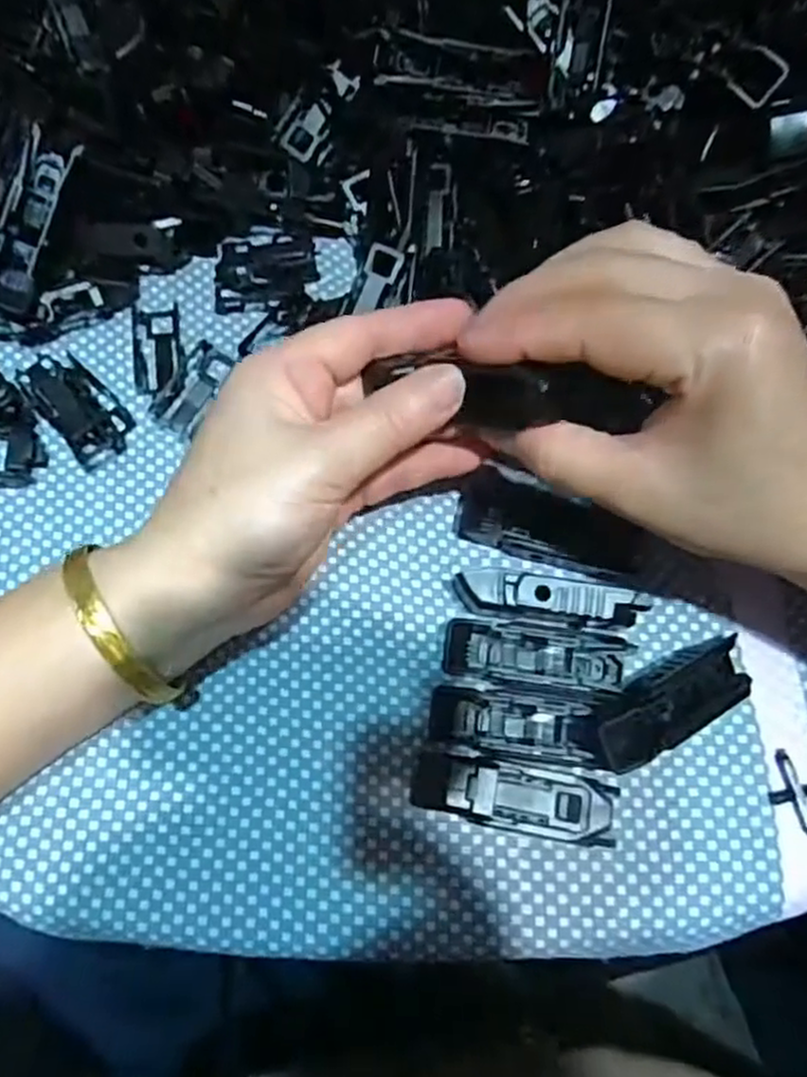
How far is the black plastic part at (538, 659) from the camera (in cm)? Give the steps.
Endpoints: (444, 645), (625, 662)
Actual size: about 6.4 cm
Size in the image = sqrt((625 - 444)^2 + (662 - 645)^2) = 182 px
Focal length: about 740 px
Depth = focal length * actual size / size in the image = 740 * 6.4 / 182 = 26.0 cm
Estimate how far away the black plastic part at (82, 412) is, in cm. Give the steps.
Endpoints: (38, 358), (119, 454)
Actual size: about 5.0 cm
Size in the image = sqrt((119 - 38)^2 + (454 - 358)^2) = 126 px
Depth = focal length * actual size / size in the image = 740 * 5.0 / 126 = 29.4 cm
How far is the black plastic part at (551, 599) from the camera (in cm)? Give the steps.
Endpoints: (452, 584), (647, 611)
Actual size: about 7.0 cm
Size in the image = sqrt((647 - 452)^2 + (611 - 584)^2) = 197 px
Depth = focal length * actual size / size in the image = 740 * 7.0 / 197 = 26.3 cm
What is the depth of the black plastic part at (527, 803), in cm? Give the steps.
Endpoints: (411, 779), (612, 816)
Actual size: about 6.8 cm
Size in the image = sqrt((612 - 411)^2 + (816 - 779)^2) = 204 px
Depth = focal length * actual size / size in the image = 740 * 6.8 / 204 = 24.7 cm
